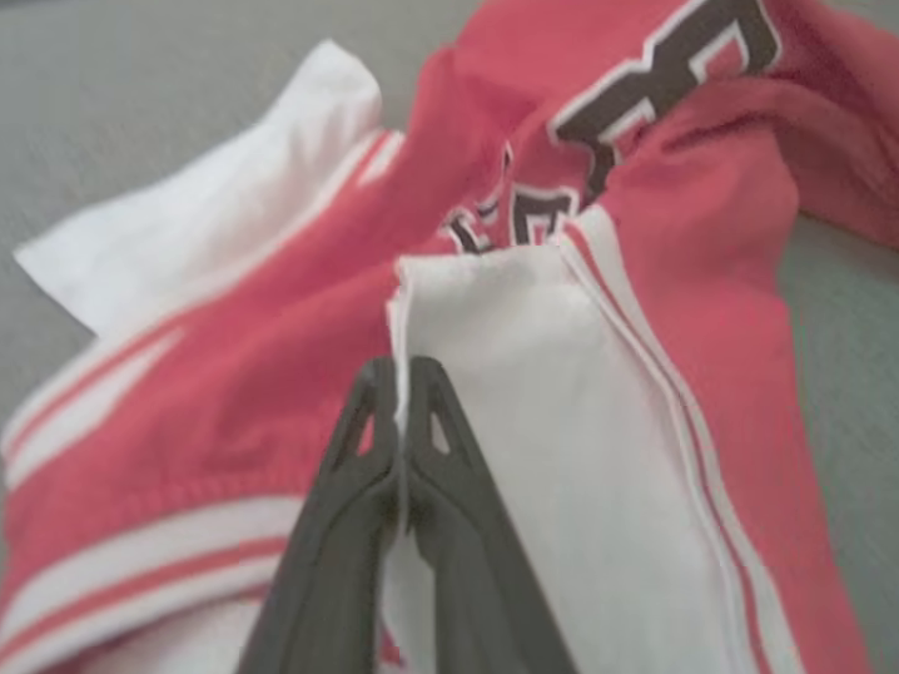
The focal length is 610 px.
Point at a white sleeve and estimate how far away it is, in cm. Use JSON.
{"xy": [157, 247], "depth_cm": 17.6}
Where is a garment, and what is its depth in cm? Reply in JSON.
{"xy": [375, 234], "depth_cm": 15.9}
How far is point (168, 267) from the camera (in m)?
0.16
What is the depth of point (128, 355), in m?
0.13
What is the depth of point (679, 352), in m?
0.14
